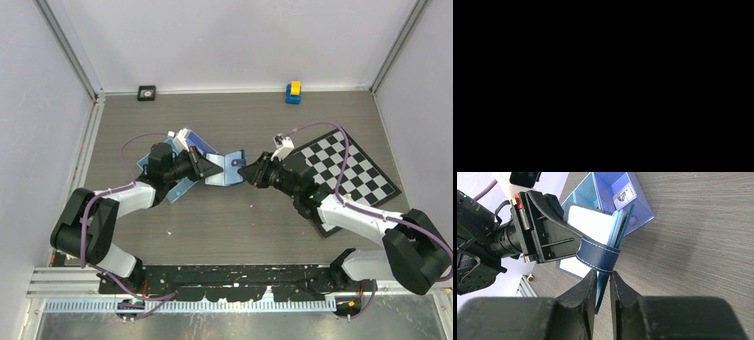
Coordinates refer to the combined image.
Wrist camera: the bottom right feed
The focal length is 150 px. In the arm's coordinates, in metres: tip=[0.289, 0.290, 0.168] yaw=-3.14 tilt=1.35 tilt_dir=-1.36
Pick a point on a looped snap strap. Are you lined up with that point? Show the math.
Looped snap strap: at (599, 256)
Going straight down, the gripper lands at: (666, 291)
Error right in the picture ≈ 0.017 m (as if seen from straight overhead; perspective puts the point's pixel left of the landing spot)
Error up in the picture ≈ 0.008 m
Picture right, in the arm's axes = (cos(yaw), sin(yaw)) = (cos(-3.14), sin(-3.14)) = (-1.000, -0.002)
Picture up, in the arm's axes = (-sin(yaw), cos(yaw)) = (0.002, -1.000)
Move = error right × picture right + error up × picture up = 0.017 × (-1.000, -0.002) + 0.008 × (0.002, -1.000) = (-0.017, -0.008) m
Goal = tip + move = (0.289, 0.290) + (-0.017, -0.008) = (0.272, 0.282) m
Length of the move = √((-0.017)² + (-0.008)²) = 0.019 m
Lined up (within 0.02 m)? 0.019 < 0.02, so yes
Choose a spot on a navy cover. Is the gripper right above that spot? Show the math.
Navy cover: at (601, 289)
Going straight down, the gripper lands at: (666, 291)
Error right in the picture ≈ 0.006 m (as if seen from straight overhead; perspective puts the point's pixel left of the landing spot)
Error up in the picture ≈ -0.017 m
Picture right, in the arm's axes = (cos(yaw), sin(yaw)) = (cos(-3.14), sin(-3.14)) = (-1.000, -0.002)
Picture up, in the arm's axes = (-sin(yaw), cos(yaw)) = (0.002, -1.000)
Move = error right × picture right + error up × picture up = 0.006 × (-1.000, -0.002) + (-0.017) × (0.002, -1.000) = (-0.006, 0.017) m
Goal = tip + move = (0.289, 0.290) + (-0.006, 0.017) = (0.283, 0.307) m
Length of the move = √((-0.006)² + 0.017²) = 0.018 m
Lined up (within 0.02 m)? 0.018 < 0.02, so yes
